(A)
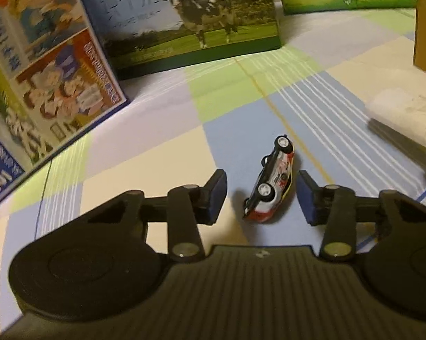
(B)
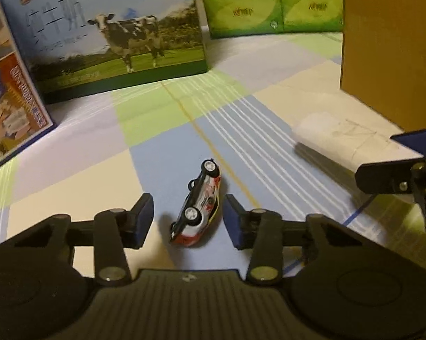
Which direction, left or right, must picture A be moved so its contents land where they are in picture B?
left
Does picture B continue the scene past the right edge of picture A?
yes
